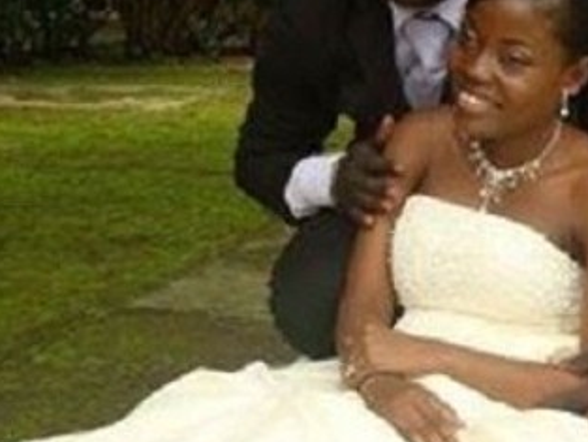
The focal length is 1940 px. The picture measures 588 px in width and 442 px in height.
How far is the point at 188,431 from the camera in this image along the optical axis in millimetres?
3383

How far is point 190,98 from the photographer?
14.4 meters

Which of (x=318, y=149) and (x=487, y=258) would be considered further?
(x=318, y=149)

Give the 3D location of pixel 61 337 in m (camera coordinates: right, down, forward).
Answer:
(-0.78, 0.39, 6.61)

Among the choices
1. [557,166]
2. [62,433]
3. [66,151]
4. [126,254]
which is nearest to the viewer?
[557,166]

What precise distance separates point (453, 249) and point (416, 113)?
0.29 meters

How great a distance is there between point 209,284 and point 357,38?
142 inches

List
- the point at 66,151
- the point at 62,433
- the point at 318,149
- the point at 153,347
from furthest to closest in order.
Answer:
the point at 66,151 → the point at 153,347 → the point at 62,433 → the point at 318,149

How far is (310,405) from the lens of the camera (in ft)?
10.9

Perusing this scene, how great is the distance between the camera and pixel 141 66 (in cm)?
1717

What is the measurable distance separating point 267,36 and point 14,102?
10.2 metres

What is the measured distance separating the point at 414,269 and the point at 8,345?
3.12 m

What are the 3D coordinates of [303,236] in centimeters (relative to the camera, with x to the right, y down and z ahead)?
(2, 3, 423)

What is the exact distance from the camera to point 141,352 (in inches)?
251

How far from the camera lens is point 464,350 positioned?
11.4 feet

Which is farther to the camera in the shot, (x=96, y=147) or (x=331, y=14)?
(x=96, y=147)

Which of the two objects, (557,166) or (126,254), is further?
(126,254)

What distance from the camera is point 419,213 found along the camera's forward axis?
361cm

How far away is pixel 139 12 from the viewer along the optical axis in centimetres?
1786

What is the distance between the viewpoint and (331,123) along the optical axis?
430 cm

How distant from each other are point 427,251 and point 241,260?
4.42 metres

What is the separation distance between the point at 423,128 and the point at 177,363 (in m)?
2.73

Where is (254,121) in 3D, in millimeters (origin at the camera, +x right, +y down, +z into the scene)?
(-86, -219, 4278)
